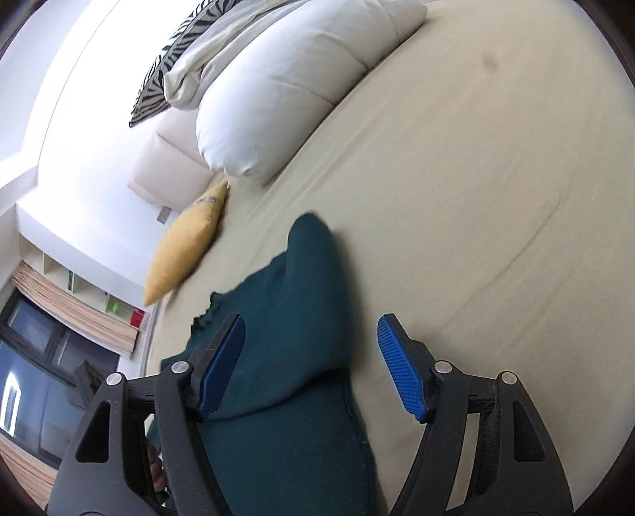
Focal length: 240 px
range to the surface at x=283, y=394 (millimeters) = 161
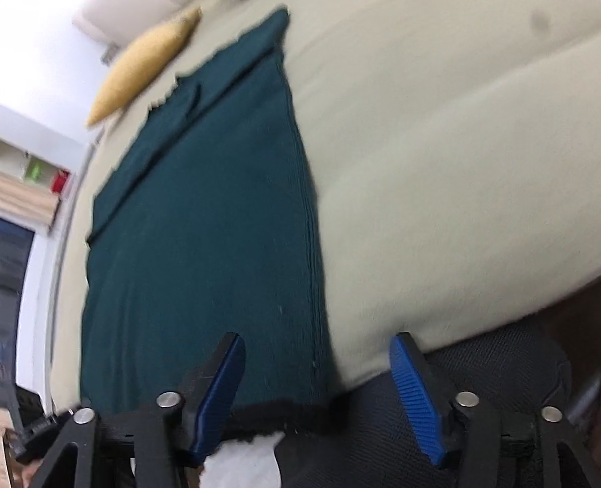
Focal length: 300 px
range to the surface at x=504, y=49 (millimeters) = 131
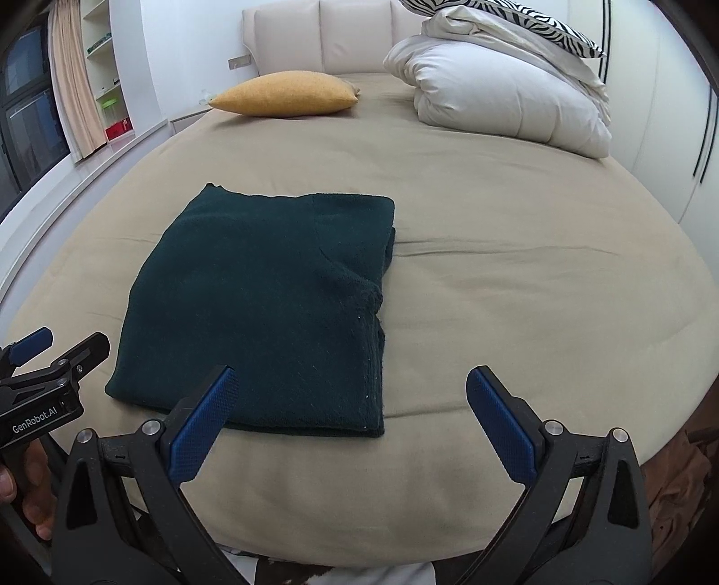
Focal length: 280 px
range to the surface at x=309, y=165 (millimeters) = 389
